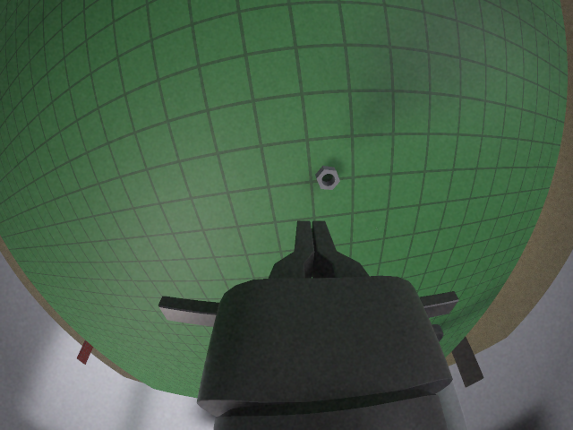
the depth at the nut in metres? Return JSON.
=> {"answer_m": 0.175}
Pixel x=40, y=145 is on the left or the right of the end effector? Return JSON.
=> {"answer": "left"}
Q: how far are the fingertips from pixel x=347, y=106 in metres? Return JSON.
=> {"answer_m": 0.099}
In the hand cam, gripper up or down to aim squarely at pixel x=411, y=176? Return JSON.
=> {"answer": "up"}
